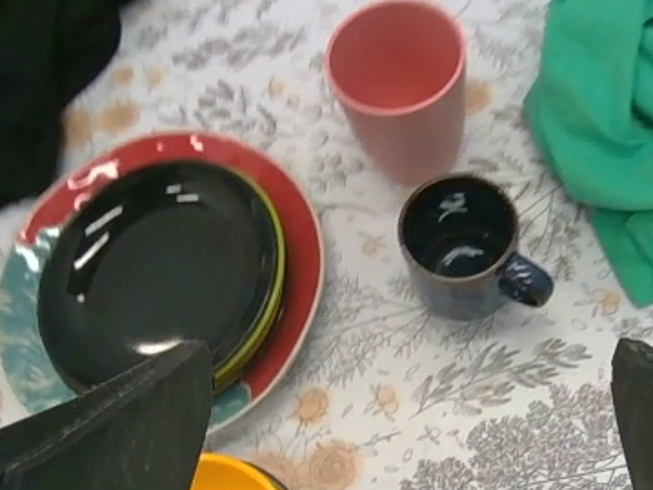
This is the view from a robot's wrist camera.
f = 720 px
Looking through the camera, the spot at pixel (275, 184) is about 46.7 cm away.
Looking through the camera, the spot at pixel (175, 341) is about 41.2 cm away.
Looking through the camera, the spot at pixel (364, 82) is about 42.9 cm away.
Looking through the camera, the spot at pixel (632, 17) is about 39.8 cm away.
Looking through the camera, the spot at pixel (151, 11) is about 59.5 cm away.
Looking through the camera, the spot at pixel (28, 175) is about 52.9 cm away.
